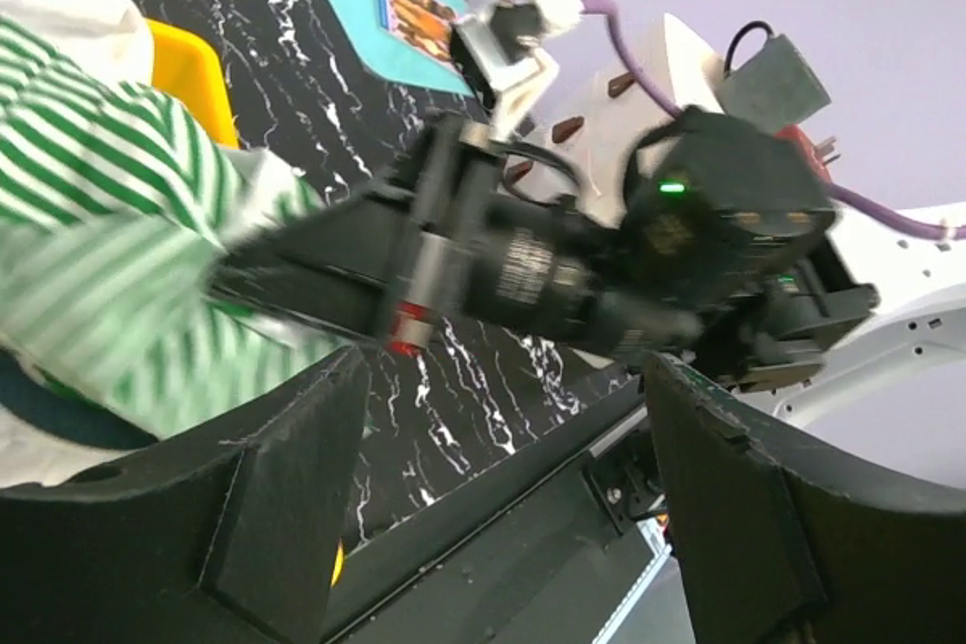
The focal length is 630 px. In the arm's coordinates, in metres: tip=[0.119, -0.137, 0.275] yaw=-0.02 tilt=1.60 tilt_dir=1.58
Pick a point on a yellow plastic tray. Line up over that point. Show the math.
Yellow plastic tray: at (187, 68)
Where the gripper would land: (122, 609)
Error right in the picture ≈ -0.106 m (measured parallel to the ground, though from here the point appears right of the landing spot)
Error up in the picture ≈ 0.312 m
Picture right, in the arm's axes = (cos(yaw), sin(yaw)) = (cos(-0.02), sin(-0.02)) = (1.000, -0.020)
Picture up, in the arm's axes = (-sin(yaw), cos(yaw)) = (0.020, 1.000)
Move = error right * picture right + error up * picture up = -0.106 * (1.000, -0.020) + 0.312 * (0.020, 1.000) = (-0.100, 0.314) m
Goal = tip + move = (0.119, -0.137) + (-0.100, 0.314) = (0.019, 0.177) m
Distance to move = sqrt((-0.100)^2 + 0.314^2) = 0.330 m
Lined up before the move (within 0.02 m)? 0.330 >= 0.02, so no
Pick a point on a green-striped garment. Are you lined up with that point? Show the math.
Green-striped garment: at (123, 202)
Where the gripper would land: (122, 609)
Error right in the picture ≈ -0.089 m
Error up in the picture ≈ 0.075 m
Picture right, in the arm's axes = (cos(yaw), sin(yaw)) = (cos(-0.02), sin(-0.02)) = (1.000, -0.020)
Picture up, in the arm's axes = (-sin(yaw), cos(yaw)) = (0.020, 1.000)
Move = error right * picture right + error up * picture up = -0.089 * (1.000, -0.020) + 0.075 * (0.020, 1.000) = (-0.087, 0.077) m
Goal = tip + move = (0.119, -0.137) + (-0.087, 0.077) = (0.032, -0.060) m
Distance to move = sqrt((-0.087)^2 + 0.077^2) = 0.116 m
Lined up (within 0.02 m)? 0.116 >= 0.02, so no
